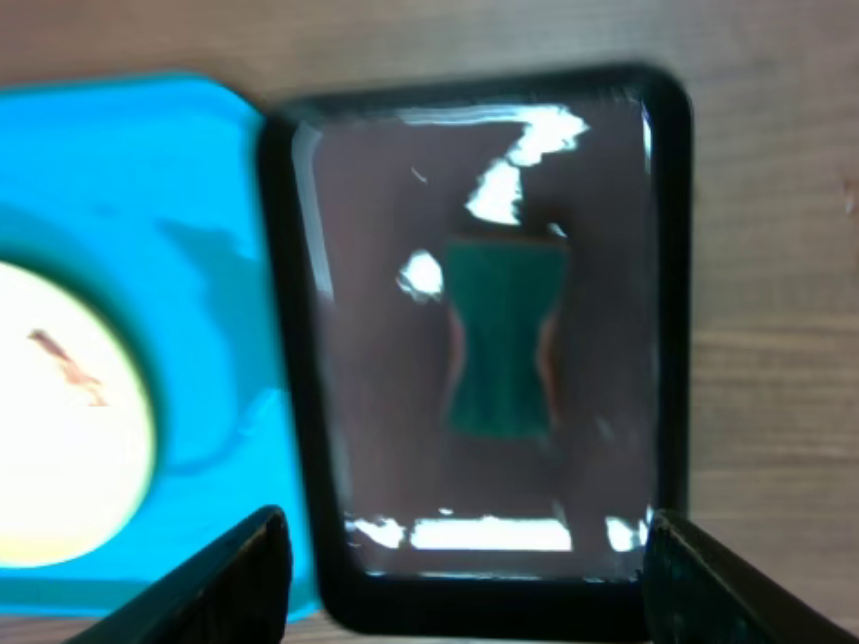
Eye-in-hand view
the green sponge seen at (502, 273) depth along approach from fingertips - 205 millimetres
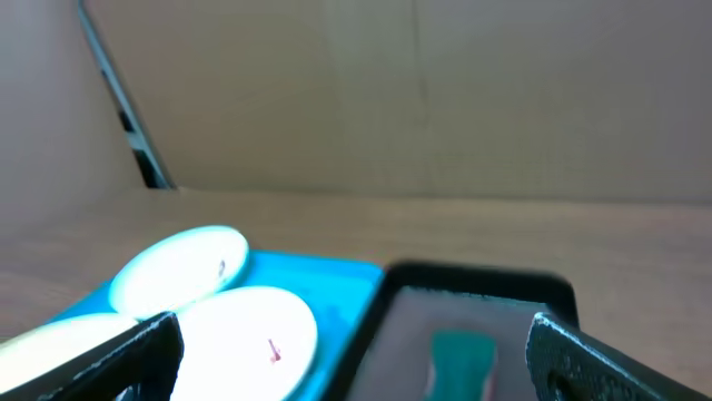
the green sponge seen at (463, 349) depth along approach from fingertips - 151 millimetres
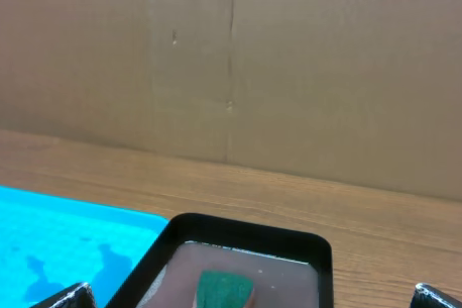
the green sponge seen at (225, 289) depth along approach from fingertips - 170 millimetres
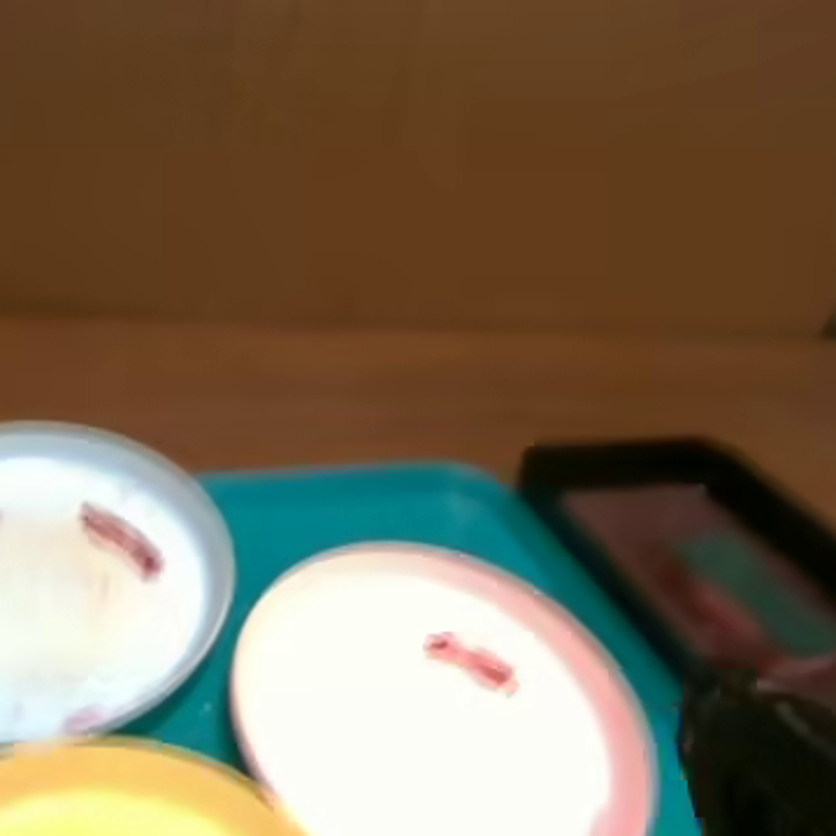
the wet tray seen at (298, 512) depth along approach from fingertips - 310 millimetres
